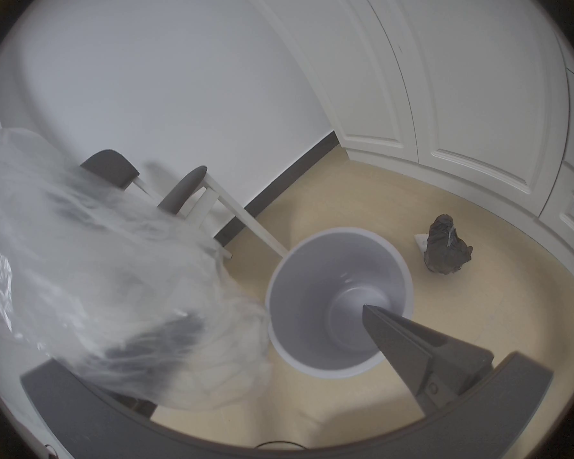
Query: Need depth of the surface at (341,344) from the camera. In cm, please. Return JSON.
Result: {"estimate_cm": 35}
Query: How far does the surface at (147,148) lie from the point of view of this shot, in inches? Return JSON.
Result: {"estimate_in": 22}
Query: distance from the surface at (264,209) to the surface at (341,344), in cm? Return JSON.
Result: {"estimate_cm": 78}
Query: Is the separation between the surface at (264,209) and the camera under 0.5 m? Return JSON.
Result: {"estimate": false}
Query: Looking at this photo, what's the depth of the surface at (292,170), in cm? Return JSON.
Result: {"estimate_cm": 91}
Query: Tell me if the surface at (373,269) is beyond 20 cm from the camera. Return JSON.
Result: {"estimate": true}
